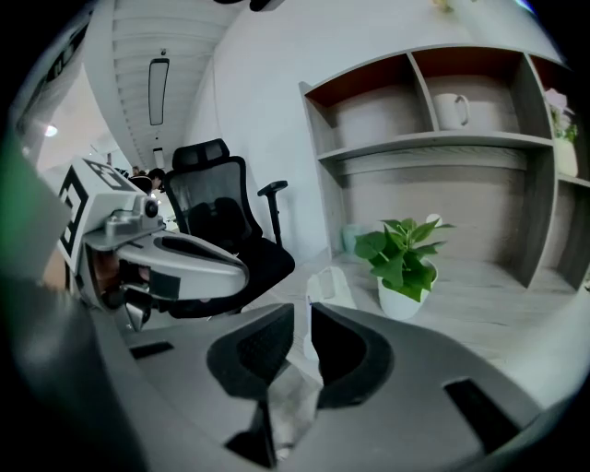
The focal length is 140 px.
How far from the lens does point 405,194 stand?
1.148ft

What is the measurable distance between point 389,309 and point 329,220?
299 millimetres

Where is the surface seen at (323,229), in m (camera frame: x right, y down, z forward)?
(0.112, -0.023, 0.621)

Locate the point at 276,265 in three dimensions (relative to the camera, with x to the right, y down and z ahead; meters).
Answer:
(-0.084, 0.120, 0.515)

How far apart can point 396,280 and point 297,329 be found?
0.702ft

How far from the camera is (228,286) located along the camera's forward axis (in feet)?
0.344

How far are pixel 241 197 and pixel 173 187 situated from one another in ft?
1.426

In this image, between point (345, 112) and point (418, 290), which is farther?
point (345, 112)

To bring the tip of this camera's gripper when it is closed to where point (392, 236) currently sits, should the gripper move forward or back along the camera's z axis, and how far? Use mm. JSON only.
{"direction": "forward", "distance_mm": 95}

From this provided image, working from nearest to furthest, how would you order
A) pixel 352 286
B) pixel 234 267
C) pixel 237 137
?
pixel 234 267 < pixel 352 286 < pixel 237 137

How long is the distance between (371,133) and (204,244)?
1.685ft

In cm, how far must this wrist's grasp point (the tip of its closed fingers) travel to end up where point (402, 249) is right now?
17.4

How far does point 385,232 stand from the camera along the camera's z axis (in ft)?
0.707

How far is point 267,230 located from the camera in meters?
0.937

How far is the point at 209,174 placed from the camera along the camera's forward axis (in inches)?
29.52

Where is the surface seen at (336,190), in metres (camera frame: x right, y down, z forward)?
(0.134, -0.153, 0.462)

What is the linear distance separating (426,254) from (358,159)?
372 millimetres

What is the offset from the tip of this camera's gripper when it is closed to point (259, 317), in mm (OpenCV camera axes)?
(-17, -2, -31)

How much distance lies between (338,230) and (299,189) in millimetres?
287

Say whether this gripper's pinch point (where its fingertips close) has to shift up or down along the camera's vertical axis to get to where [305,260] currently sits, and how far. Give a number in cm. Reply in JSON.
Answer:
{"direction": "down", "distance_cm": 9.6}

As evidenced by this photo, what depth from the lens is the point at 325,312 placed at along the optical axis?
0.296 feet

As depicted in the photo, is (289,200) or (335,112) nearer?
(335,112)

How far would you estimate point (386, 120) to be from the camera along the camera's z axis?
0.997 feet

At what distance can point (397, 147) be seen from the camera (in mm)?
274

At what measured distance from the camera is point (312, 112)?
0.344 m

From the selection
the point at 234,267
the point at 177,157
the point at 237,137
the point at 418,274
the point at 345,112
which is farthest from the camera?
the point at 237,137

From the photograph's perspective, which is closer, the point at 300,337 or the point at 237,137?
the point at 300,337
